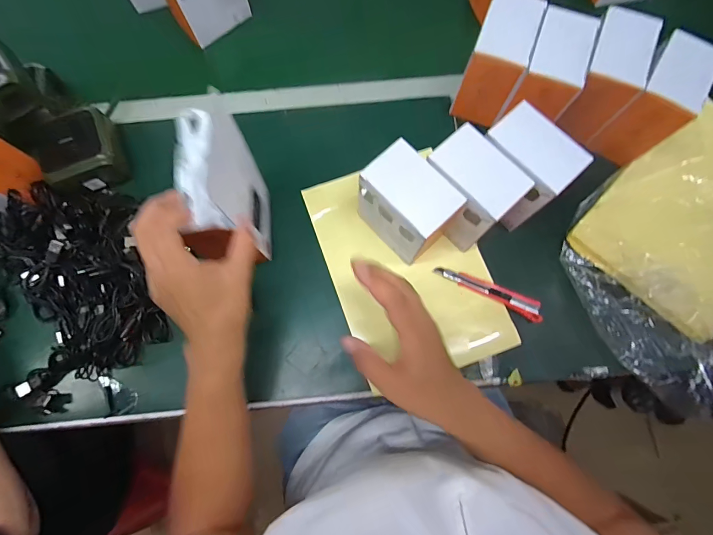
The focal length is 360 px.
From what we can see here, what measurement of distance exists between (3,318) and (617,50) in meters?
0.792

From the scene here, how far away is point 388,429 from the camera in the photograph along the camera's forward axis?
483 mm

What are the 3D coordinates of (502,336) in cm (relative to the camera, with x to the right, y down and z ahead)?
(18.0, 8.5, 44.6)

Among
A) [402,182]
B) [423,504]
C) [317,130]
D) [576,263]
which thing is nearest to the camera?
[423,504]

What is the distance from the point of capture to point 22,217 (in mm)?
427

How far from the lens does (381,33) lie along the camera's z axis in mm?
737

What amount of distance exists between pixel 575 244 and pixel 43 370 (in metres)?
0.666

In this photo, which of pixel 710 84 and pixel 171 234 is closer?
pixel 171 234

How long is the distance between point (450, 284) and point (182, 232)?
311 mm

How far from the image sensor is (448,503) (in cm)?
29.1

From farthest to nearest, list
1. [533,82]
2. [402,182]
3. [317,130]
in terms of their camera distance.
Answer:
[317,130] > [533,82] > [402,182]

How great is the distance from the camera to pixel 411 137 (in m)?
0.549

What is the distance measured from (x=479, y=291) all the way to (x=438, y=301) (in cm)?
5.2

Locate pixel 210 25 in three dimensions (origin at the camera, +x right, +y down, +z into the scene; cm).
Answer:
(-21.2, -35.2, 52.5)

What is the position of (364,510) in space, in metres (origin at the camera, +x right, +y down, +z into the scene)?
(0.006, 0.195, 0.290)

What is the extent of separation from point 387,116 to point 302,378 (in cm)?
38.9

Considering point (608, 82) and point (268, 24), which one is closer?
point (608, 82)

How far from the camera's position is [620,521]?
328 mm

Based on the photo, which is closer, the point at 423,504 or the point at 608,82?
the point at 423,504

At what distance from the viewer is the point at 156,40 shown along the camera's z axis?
68.6 cm

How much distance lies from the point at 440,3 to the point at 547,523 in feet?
2.568

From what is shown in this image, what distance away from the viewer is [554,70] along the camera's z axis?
1.329ft

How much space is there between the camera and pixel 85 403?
0.426m
